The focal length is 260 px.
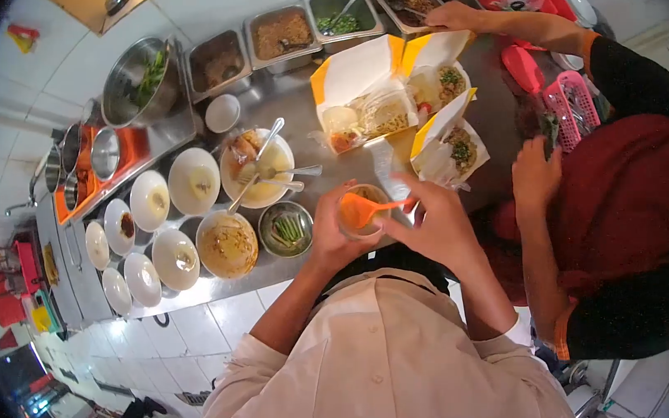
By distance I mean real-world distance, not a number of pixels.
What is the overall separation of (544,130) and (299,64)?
677mm

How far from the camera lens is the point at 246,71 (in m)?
0.48

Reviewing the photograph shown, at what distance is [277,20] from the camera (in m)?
0.51

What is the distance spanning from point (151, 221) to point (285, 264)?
40.7cm

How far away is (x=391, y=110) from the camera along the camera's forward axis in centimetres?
53.4

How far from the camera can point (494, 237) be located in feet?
1.80

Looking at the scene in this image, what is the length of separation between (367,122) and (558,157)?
0.41 meters

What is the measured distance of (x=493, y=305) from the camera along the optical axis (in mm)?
282

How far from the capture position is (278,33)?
1.705 feet

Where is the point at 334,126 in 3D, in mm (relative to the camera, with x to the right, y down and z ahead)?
(-1, -179, 535)

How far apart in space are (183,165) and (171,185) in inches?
2.65

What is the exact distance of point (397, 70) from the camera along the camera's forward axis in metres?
0.47

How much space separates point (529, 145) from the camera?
34.3 centimetres

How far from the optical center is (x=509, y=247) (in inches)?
21.30

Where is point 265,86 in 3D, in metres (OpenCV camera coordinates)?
(-0.194, -0.335, 0.627)

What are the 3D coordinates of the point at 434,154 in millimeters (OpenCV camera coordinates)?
(221, -121, 528)
